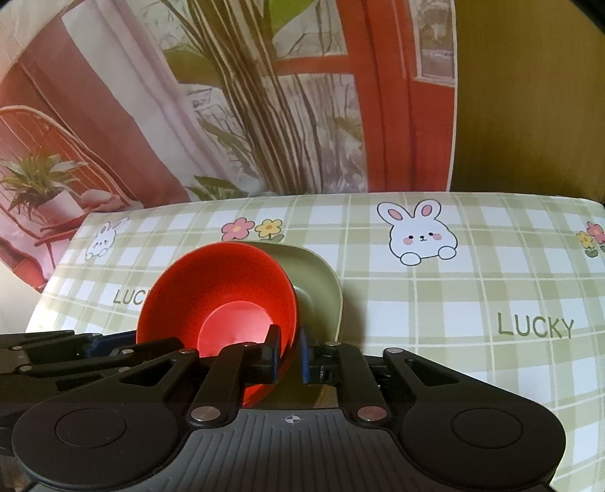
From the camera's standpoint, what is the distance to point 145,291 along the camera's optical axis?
302 millimetres

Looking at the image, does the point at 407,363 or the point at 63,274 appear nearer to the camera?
the point at 407,363

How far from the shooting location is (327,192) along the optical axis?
0.376 m

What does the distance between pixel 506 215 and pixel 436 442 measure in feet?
1.014

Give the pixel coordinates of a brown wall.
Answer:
[529,95]

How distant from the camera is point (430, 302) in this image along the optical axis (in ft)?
0.708

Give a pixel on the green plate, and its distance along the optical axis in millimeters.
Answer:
(321, 284), 203 millimeters

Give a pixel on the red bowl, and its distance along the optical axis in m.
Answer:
(223, 291), 0.195 m

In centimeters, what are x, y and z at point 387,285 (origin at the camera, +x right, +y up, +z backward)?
(8.5, -1.8, -23.6)

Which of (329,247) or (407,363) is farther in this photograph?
(329,247)

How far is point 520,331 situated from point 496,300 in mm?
37

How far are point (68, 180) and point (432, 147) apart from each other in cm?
58.7

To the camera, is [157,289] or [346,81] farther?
[346,81]

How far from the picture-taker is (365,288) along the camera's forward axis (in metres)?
0.240

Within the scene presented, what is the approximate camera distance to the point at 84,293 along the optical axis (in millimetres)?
331

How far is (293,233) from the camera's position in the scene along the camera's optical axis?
300mm

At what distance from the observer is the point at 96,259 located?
0.369 m

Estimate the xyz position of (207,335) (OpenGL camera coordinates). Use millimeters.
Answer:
(-59, -51, -194)

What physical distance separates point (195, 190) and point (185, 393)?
15.86 inches

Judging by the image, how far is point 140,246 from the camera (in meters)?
0.356
